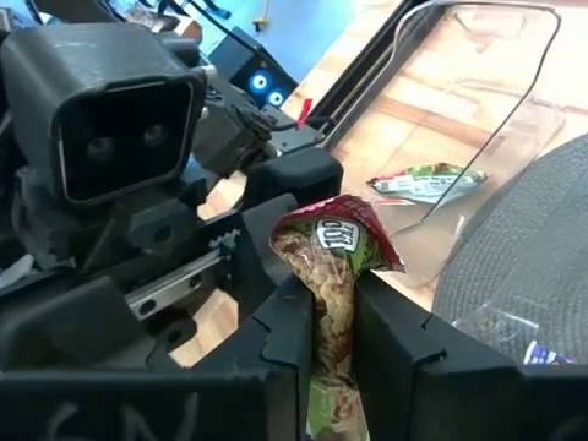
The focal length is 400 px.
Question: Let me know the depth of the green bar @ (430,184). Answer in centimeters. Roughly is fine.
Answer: ~40 centimeters.

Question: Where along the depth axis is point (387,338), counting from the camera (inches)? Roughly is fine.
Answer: ~3 inches.

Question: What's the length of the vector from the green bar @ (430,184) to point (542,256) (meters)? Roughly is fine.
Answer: ~0.12 meters.

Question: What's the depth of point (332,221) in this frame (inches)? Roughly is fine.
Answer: ~4 inches.

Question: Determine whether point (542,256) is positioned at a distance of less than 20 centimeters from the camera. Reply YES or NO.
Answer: NO.

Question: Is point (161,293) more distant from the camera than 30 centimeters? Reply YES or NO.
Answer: NO.

